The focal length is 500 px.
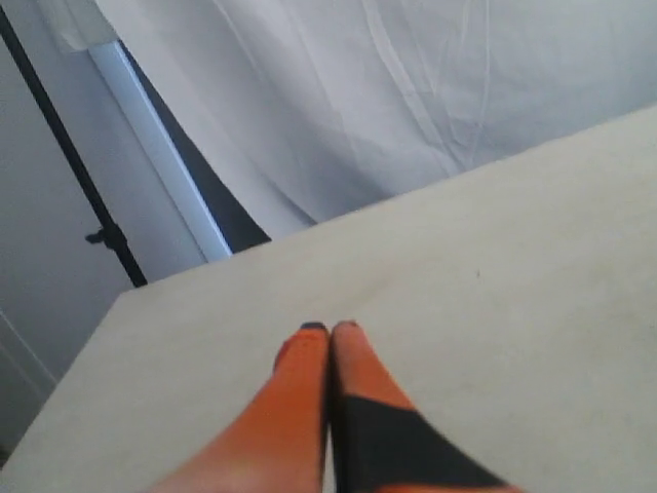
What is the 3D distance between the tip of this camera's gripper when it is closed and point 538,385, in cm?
27.7

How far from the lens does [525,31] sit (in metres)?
0.733

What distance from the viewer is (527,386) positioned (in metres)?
0.347

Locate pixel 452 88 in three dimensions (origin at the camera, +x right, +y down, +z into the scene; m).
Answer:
(0.191, -0.205, 0.773)

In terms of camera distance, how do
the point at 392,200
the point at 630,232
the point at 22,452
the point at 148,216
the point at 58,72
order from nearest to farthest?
1. the point at 630,232
2. the point at 22,452
3. the point at 392,200
4. the point at 58,72
5. the point at 148,216

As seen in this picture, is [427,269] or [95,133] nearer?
[427,269]

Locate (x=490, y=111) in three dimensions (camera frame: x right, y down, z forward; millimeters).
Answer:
(252, -173, 783)

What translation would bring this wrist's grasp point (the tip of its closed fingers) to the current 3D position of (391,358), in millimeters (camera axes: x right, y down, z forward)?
(52, 81, 303)

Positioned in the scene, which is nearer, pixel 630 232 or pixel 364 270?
pixel 630 232

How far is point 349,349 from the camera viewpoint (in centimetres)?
10.0

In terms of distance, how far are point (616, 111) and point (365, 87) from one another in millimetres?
380

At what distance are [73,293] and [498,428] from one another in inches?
46.90

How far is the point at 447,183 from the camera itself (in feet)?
2.229

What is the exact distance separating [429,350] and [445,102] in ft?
1.572

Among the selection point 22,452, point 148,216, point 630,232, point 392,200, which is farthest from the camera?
point 148,216

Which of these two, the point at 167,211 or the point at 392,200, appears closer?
the point at 392,200

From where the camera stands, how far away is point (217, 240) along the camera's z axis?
3.855 ft

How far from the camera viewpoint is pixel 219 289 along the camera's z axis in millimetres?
667

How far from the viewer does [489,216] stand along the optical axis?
562 millimetres

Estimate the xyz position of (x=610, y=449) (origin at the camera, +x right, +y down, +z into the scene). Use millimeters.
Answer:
(160, 127, 288)

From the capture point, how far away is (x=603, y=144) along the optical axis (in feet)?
1.980

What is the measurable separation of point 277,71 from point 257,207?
0.751 ft

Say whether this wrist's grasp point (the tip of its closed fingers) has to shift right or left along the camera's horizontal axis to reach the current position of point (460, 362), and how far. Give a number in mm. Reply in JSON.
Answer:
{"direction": "right", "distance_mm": 101}

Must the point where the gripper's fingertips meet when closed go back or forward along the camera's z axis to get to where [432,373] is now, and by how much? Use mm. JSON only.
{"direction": "forward", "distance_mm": 270}

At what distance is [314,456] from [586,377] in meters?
0.327

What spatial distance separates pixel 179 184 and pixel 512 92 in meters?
0.710

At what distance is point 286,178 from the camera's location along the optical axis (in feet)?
2.897
